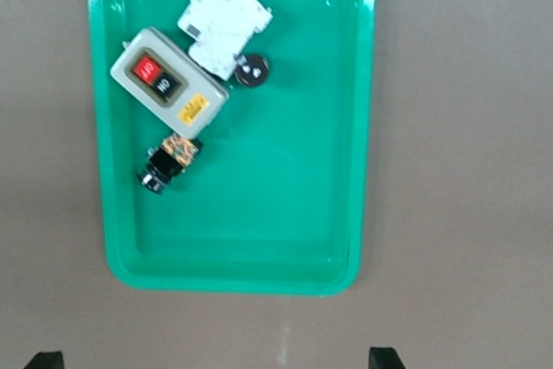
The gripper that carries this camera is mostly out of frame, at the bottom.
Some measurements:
(1) What lateral offset do the fingertips have to make up to be aligned with the green tray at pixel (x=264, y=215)?
Solution: right 2.3 cm
(2) Give the along-axis distance from the fingertip plane to the green tray.
Solution: 38.0 cm
